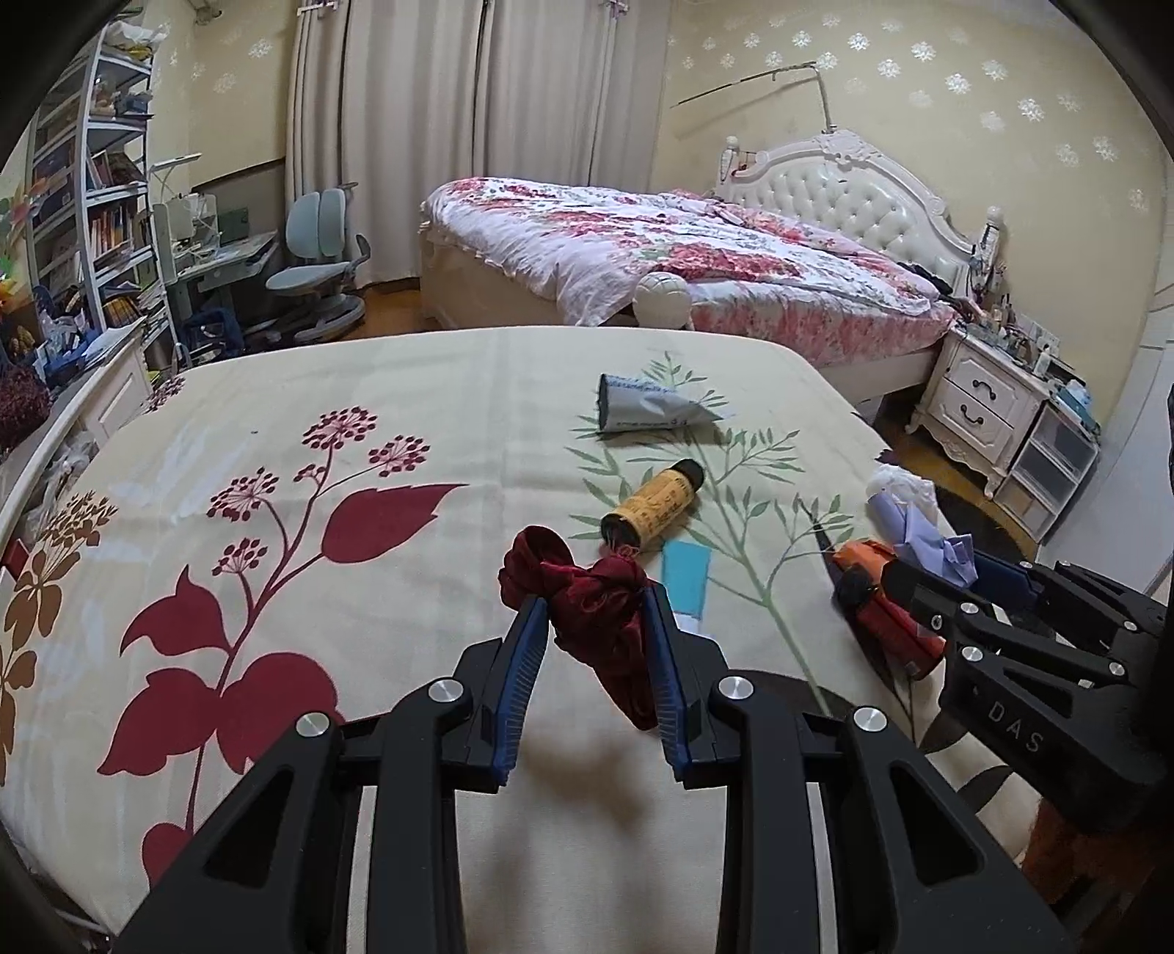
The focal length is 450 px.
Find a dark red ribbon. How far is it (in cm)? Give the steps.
Location: (595, 610)
Edge pixels: (567, 651), (643, 569)
Size in the image = √((643 − 567)² + (651 − 569)²) = 112 px
Actual size ≈ 3.0 cm
Depth = focal length × actual size ÷ size in the image = 450 × 3.0 ÷ 112 = 12.1 cm
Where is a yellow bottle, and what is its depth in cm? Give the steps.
Location: (654, 507)
Edge pixels: (639, 488), (668, 523)
Size in the image = √((668 − 639)² + (523 − 488)²) = 45 px
Actual size ≈ 2.2 cm
Depth = focal length × actual size ÷ size in the image = 450 × 2.2 ÷ 45 = 22.0 cm
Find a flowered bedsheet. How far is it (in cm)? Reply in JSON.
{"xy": [367, 412], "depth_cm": 29.9}
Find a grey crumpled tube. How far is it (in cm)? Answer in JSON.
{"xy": [654, 404], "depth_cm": 28.7}
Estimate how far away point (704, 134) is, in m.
2.445
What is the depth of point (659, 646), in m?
0.093
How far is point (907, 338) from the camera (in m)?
1.197
